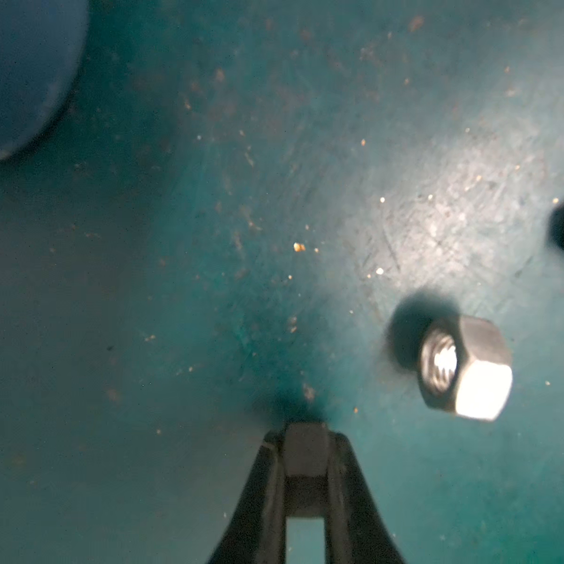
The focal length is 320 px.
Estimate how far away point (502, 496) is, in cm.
10.9
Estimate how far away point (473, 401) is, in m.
0.08
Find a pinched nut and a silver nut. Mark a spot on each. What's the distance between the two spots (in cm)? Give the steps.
Pinched nut: at (302, 464), depth ≈ 7.8 cm
Silver nut: at (466, 365), depth ≈ 7.4 cm
Gap in the image plane ≈ 4.6 cm
Depth gap = 7.8 - 7.4 = 0.4 cm
Total distance = √(gap in the image plane² + depth gap²) = √(4.6² + 0.4²) = 4.6 cm
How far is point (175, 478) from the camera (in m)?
0.10
